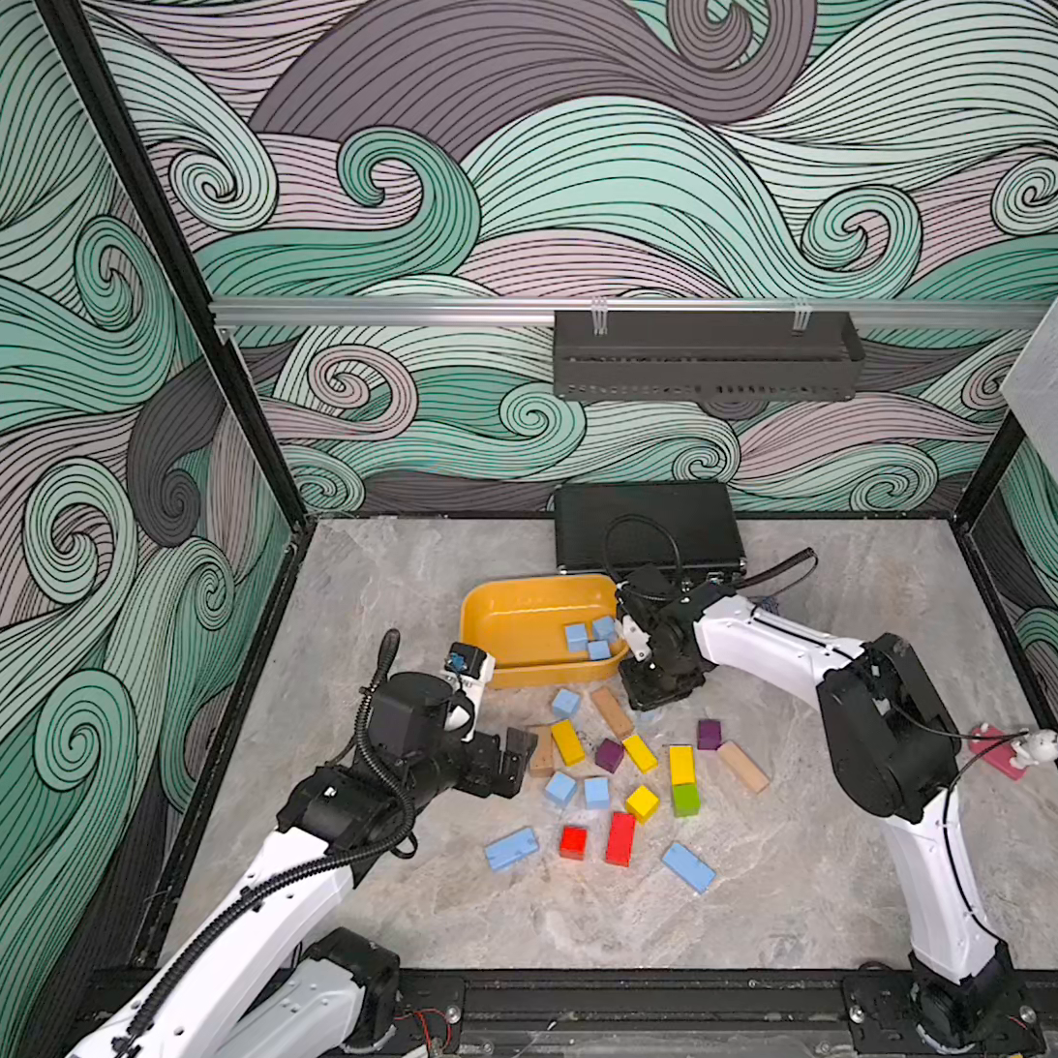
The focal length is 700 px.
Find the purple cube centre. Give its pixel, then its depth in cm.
(608, 757), 92.9 cm
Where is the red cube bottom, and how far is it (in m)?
(572, 839), 0.847 m
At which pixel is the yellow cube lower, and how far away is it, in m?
(644, 803), 0.884 m
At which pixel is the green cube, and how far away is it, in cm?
(686, 800), 90.3 cm
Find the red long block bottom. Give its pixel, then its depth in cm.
(621, 833), 87.9 cm
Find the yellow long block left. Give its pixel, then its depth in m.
(569, 745), 0.952 m
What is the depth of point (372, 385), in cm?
109.0
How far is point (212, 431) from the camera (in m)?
1.02
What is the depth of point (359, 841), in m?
0.53
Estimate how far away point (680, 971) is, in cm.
78.1
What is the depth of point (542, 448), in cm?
118.0
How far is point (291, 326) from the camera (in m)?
1.01
